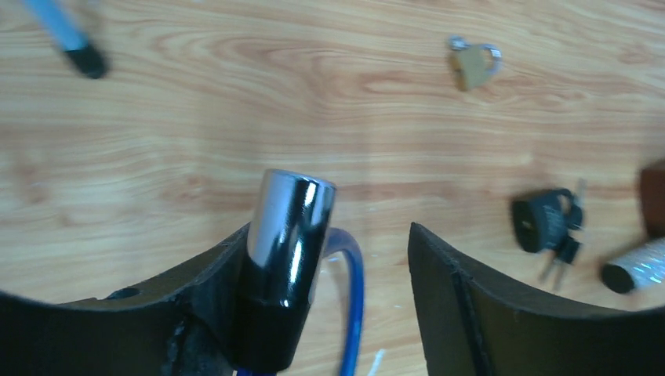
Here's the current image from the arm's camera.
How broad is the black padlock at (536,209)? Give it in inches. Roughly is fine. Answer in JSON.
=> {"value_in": 2}
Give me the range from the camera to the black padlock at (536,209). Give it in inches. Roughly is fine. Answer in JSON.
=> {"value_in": 13}
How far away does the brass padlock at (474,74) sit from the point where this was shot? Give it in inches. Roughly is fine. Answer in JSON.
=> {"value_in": 13}
